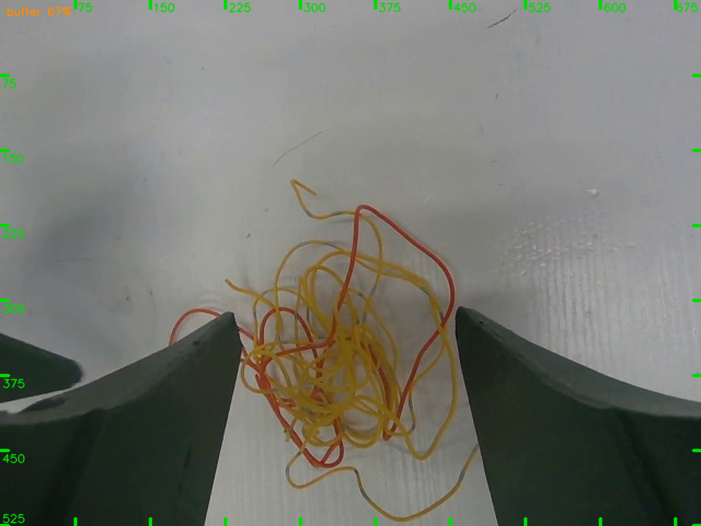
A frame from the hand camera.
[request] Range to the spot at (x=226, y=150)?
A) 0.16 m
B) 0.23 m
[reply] B
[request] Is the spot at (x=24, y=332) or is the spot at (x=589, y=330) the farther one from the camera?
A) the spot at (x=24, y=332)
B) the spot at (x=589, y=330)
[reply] A
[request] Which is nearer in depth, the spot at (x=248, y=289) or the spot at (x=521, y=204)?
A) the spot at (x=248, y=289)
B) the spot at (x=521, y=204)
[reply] B
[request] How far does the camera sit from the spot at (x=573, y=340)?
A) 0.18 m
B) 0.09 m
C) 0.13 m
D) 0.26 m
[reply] A
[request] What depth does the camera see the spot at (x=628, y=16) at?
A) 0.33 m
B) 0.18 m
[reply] B
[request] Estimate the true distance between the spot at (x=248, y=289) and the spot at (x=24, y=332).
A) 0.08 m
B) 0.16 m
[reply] B
